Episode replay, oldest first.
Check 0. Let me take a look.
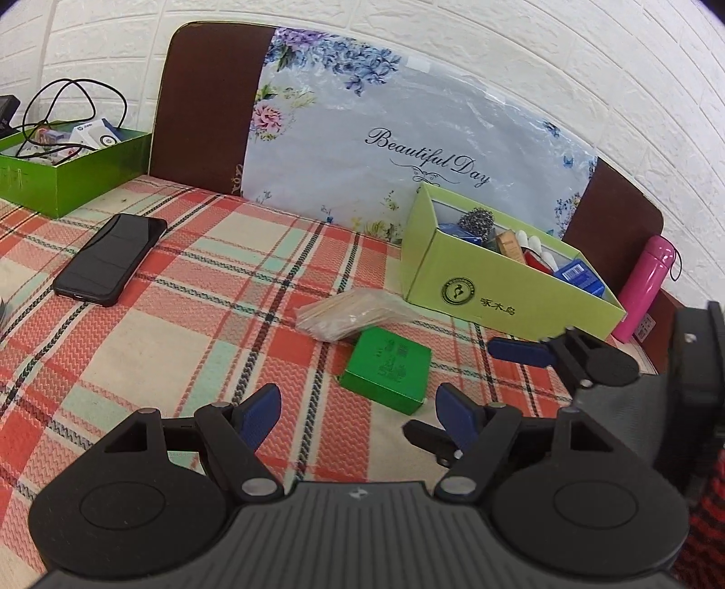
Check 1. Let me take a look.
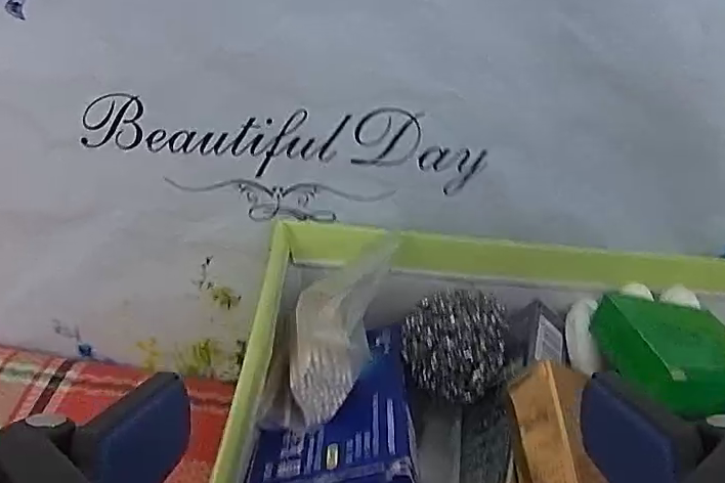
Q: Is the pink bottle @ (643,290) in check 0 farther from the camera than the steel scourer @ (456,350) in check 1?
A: yes
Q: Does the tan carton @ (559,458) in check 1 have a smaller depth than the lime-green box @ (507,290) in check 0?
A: yes
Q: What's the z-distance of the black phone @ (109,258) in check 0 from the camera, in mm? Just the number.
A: 252
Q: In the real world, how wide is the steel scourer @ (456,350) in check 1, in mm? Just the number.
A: 42
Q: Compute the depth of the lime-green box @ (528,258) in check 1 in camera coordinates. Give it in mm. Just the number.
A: 334
